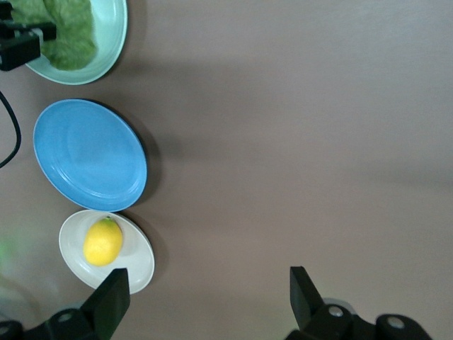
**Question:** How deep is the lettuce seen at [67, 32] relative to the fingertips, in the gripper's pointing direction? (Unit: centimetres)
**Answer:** 24

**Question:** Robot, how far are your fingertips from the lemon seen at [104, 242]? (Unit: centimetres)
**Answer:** 39

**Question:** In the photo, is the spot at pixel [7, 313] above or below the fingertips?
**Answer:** below

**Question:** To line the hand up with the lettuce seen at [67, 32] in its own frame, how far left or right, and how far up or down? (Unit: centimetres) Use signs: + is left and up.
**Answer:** (+21, +23)

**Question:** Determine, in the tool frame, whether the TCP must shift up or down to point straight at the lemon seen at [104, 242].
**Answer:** down

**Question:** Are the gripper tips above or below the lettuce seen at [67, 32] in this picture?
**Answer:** below

